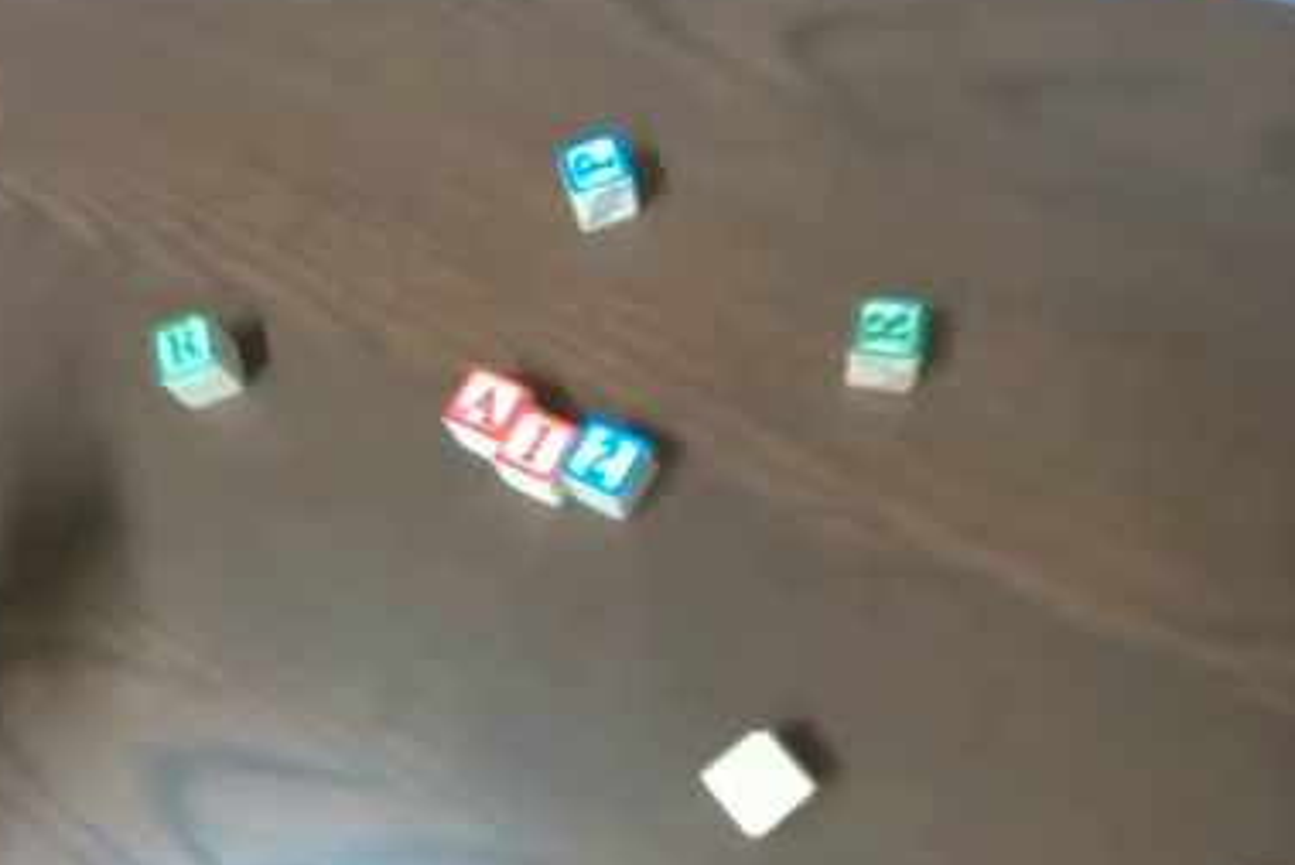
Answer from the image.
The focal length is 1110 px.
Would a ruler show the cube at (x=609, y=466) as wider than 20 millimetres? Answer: yes
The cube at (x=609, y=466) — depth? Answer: 480 millimetres
